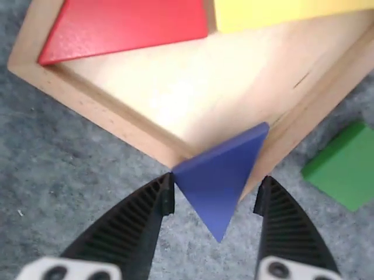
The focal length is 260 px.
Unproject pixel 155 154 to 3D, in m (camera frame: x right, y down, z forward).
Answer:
(-0.018, 0.007, 0.126)

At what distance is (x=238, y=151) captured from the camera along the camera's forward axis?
0.11 metres

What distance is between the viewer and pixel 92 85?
0.389 feet

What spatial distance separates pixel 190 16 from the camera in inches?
4.03

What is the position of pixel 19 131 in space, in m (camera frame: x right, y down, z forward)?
(-0.086, -0.004, 0.132)

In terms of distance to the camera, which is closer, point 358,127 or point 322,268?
point 322,268

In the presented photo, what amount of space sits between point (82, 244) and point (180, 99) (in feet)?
0.23

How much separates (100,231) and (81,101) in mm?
59

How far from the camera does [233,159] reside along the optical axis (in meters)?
0.12

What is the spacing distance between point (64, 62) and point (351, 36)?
0.12 meters

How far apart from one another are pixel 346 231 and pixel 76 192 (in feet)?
0.51

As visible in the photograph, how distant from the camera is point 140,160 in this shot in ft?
0.45

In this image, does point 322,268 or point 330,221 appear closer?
point 322,268

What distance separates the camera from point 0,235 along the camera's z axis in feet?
0.52

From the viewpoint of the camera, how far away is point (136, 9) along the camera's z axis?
0.10 m

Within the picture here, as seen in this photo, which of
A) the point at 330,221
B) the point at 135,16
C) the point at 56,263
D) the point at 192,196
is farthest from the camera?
the point at 330,221

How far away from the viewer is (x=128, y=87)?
12.0 centimetres
